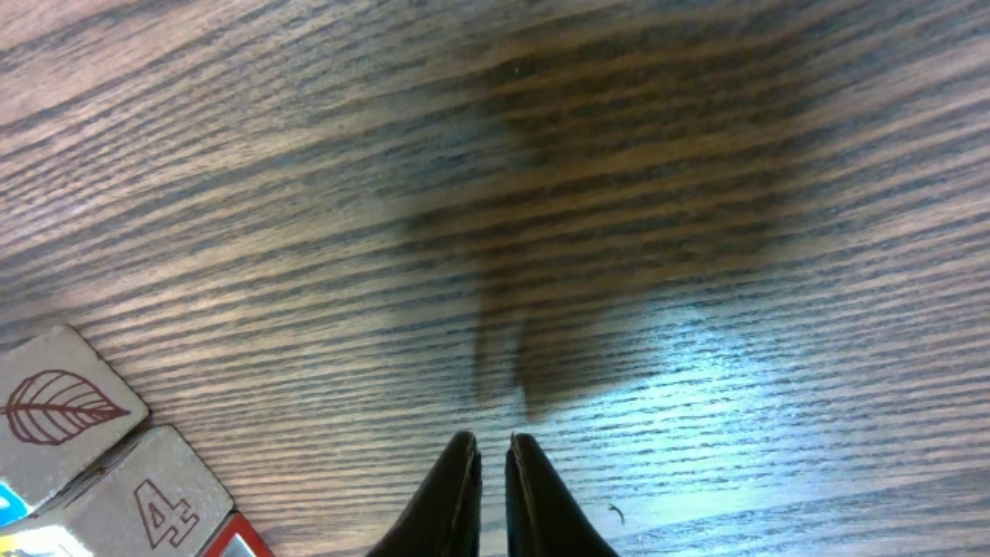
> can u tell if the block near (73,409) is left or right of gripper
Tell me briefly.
Going by the photo, left.
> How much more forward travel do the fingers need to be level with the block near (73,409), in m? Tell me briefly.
0.019 metres more.
